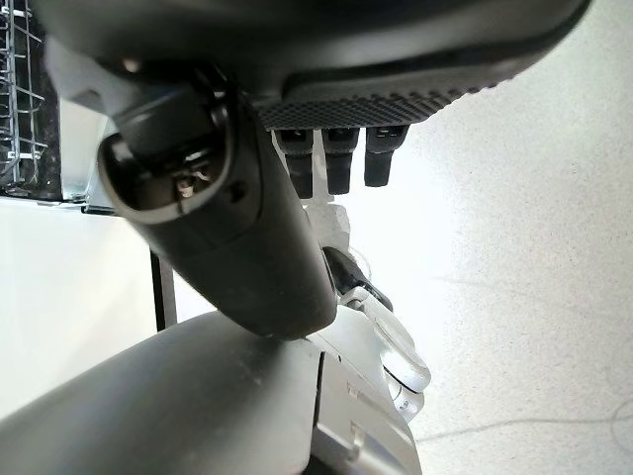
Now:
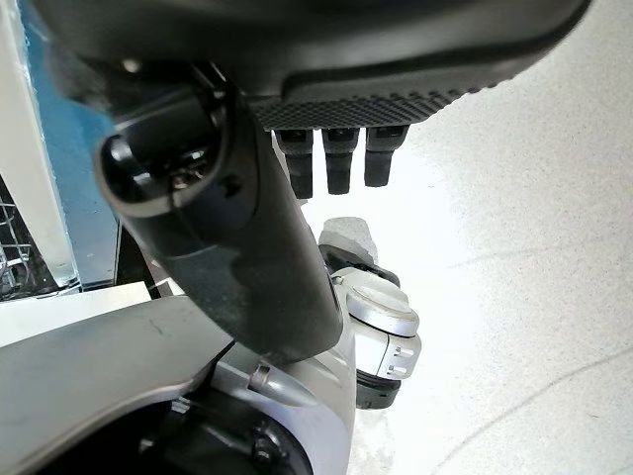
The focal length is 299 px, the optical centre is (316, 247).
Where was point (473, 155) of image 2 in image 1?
[511, 220]
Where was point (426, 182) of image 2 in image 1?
[457, 228]
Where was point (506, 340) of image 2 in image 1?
[470, 402]
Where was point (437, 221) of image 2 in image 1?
[452, 269]
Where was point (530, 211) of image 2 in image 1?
[542, 294]
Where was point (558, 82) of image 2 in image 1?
[619, 182]
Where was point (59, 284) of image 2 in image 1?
[65, 196]
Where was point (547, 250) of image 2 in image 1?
[541, 336]
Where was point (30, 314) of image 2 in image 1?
[27, 220]
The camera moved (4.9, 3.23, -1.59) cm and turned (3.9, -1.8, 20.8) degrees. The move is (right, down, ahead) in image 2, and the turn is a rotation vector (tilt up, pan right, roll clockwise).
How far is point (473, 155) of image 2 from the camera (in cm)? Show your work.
In image 1: (511, 220)
Lens distortion: small
With the camera's turn undone = (511, 220) rotated by (-3.9, 1.8, -20.8) degrees = (503, 170)
Disparity in x = 503 - 473 = 30 px
Pixels from centre = 503 - 316 = 187 px
Depth = (focal length * move right - pixels from centre * move ahead) / disparity = (299 * 4.9 - 187 * (-1.59)) / 30 = (1465.1 - (-297.33)) / 30 = 1762.43 / 30 = 58.7 cm
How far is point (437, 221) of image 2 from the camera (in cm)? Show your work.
In image 1: (452, 269)
Lens distortion: small
With the camera's turn undone = (452, 269) rotated by (-3.9, 1.8, -20.8) degrees = (466, 237)
Disparity in x = 466 - 437 = 29 px
Pixels from centre = 466 - 316 = 150 px
Depth = (focal length * move right - pixels from centre * move ahead) / disparity = (299 * 4.9 - 150 * (-1.59)) / 29 = (1465.1 - (-238.5)) / 29 = 1703.6 / 29 = 58.7 cm
